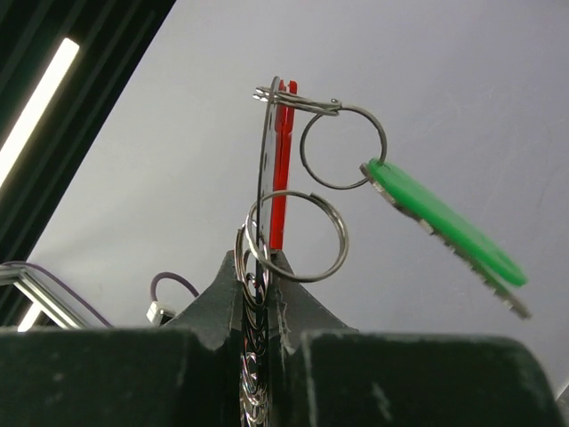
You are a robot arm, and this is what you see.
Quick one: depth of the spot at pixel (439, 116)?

Depth: 26.6 inches.

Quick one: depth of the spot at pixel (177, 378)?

Depth: 1.2 inches.

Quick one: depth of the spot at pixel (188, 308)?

Depth: 3.5 inches.

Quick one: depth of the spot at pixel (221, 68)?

Depth: 29.7 inches.

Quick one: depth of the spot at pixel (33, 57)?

Depth: 71.4 inches.

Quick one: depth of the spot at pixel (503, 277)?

Depth: 25.4 inches.

